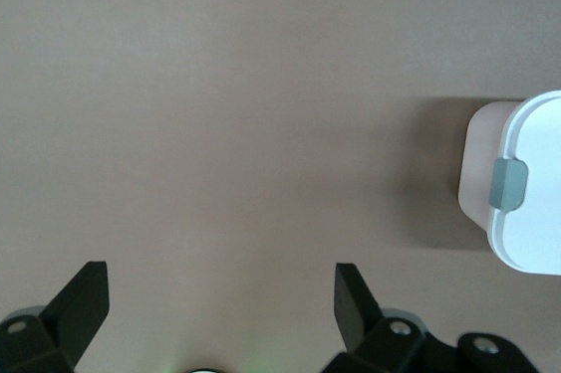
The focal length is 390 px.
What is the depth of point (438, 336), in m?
0.681
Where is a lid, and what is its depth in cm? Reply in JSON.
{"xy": [524, 226], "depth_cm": 48.7}
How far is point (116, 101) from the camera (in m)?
0.629
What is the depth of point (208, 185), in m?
0.647
